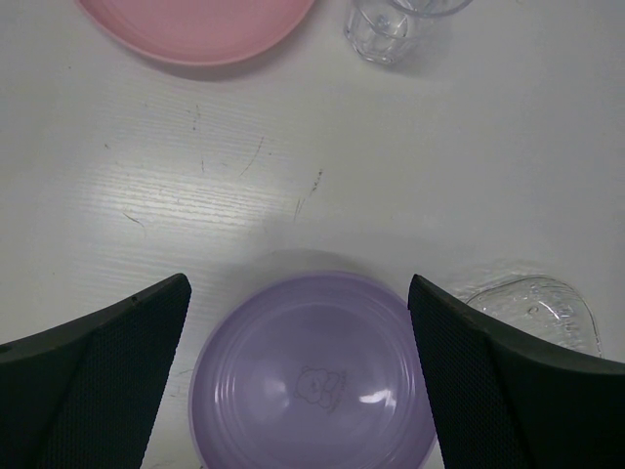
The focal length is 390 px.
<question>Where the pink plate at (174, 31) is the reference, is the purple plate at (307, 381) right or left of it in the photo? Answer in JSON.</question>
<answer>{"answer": "right"}</answer>
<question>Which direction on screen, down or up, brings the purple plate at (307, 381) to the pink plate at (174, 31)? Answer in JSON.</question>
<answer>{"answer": "up"}</answer>
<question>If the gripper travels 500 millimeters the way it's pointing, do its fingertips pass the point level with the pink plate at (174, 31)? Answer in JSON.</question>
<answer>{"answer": true}</answer>
